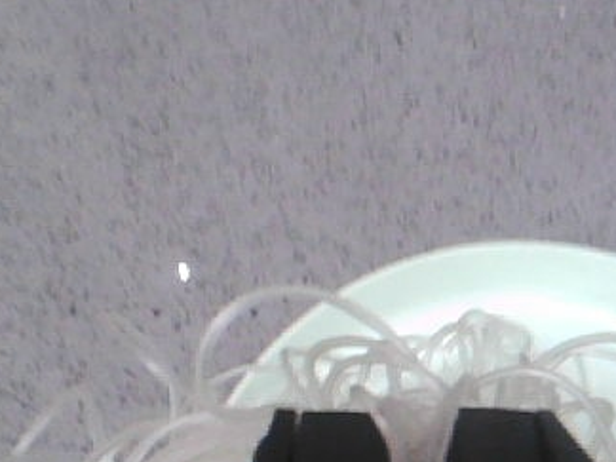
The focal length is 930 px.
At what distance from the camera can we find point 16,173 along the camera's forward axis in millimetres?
347

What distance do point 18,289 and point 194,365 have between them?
2.75 inches

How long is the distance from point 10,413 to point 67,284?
0.150ft

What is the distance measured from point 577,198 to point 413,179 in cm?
5.6

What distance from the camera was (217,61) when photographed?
36.7 cm

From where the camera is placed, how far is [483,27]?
1.177 feet

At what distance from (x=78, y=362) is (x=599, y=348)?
16.0 centimetres

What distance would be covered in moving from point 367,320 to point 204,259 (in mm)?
68

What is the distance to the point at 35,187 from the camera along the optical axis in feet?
1.125

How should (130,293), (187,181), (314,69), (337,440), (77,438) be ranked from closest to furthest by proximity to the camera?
1. (337,440)
2. (77,438)
3. (130,293)
4. (187,181)
5. (314,69)

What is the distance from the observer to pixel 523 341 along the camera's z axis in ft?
0.875

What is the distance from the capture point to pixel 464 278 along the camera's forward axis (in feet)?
0.916

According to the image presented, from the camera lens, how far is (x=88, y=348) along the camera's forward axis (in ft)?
0.990

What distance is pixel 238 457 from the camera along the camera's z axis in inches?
7.49

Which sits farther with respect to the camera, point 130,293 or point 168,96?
point 168,96

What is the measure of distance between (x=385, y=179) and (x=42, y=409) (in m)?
0.132

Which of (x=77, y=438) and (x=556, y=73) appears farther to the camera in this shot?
(x=556, y=73)

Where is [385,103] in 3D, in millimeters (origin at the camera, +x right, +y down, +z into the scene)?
(28, -47, 343)

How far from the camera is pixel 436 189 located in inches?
12.49

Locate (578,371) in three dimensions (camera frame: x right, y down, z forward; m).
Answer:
(0.079, 0.041, 0.265)

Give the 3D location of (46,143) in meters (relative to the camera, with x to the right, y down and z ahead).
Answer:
(-0.094, -0.031, 0.354)

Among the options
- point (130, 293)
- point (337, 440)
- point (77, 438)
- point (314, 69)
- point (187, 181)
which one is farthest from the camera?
point (314, 69)

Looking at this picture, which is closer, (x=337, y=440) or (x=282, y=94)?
(x=337, y=440)
